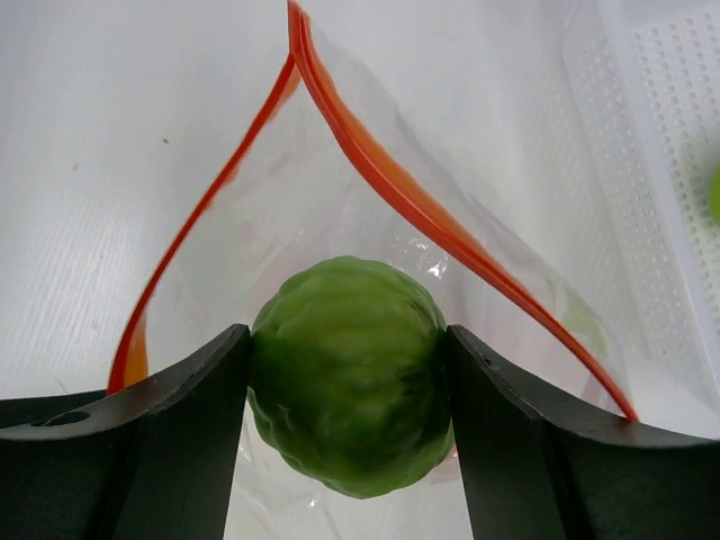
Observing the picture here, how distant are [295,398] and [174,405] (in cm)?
4.2

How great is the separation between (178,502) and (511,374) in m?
0.07

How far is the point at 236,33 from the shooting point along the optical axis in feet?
1.07

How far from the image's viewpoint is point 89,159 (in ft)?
1.04

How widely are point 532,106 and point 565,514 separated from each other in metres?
0.34

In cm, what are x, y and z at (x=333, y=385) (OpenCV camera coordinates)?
(-0.7, 2.9, 11.6)

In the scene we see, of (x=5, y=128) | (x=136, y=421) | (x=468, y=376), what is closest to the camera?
(x=136, y=421)

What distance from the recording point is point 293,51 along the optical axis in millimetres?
329

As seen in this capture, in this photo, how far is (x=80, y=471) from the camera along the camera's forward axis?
0.05 meters

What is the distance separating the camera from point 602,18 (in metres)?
0.25

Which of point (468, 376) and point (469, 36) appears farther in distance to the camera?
point (469, 36)

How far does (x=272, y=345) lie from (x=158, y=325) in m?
0.23

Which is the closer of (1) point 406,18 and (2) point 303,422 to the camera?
(2) point 303,422

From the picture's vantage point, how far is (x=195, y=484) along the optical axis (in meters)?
0.09

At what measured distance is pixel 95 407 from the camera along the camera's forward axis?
0.08 m

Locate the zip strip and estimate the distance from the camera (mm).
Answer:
(383, 180), 335 mm

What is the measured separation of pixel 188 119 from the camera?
1.057ft

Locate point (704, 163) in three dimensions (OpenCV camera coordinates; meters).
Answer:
(0.280, -0.089, 0.353)
